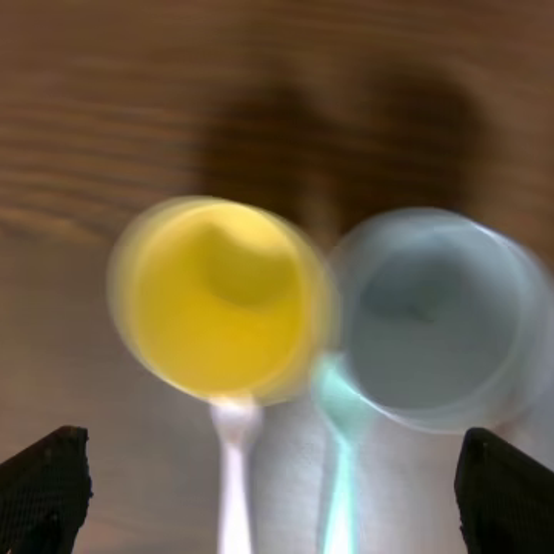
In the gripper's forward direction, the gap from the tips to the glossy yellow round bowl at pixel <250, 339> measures 0.11 m.
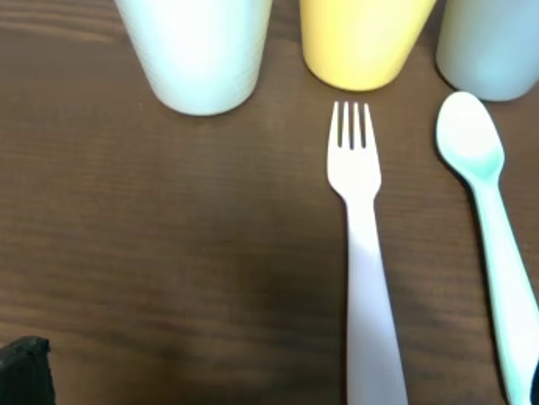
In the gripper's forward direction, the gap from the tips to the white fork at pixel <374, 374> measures 0.07 m.
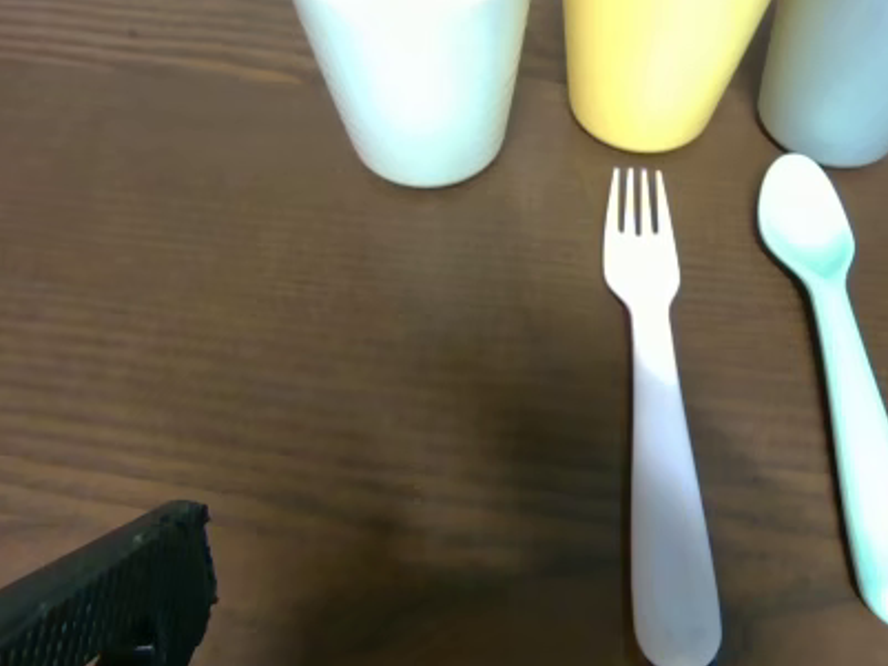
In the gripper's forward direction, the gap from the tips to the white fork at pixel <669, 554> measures 0.07 m.
